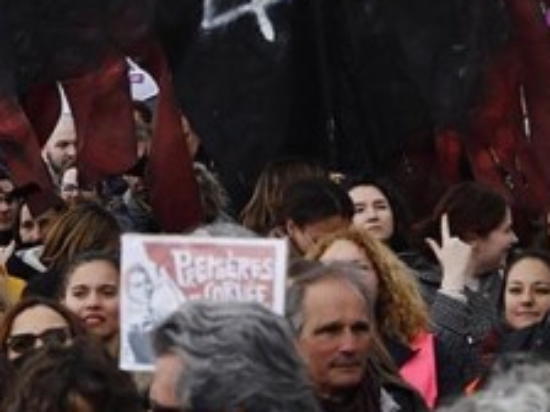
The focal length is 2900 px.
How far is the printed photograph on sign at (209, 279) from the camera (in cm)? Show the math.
Opposite edges: (119, 303), (285, 303)
Real size: about 33.0 cm
Apparent size = 285 - 119 = 166 px
Distance from the camera = focal length * real size / apparent size = 2900 * 33.0 / 166 = 576.5 cm
